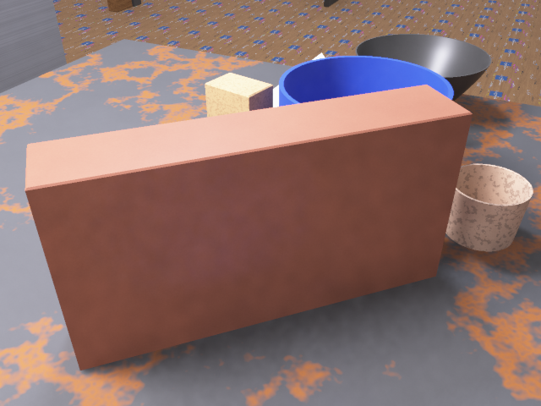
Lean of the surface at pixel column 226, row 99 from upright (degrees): 0 degrees
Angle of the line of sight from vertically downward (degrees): 56 degrees
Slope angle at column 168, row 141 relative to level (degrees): 0 degrees
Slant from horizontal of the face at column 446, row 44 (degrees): 66 degrees
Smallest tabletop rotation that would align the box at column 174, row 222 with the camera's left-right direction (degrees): 20 degrees
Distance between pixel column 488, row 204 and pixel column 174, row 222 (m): 0.190 metres
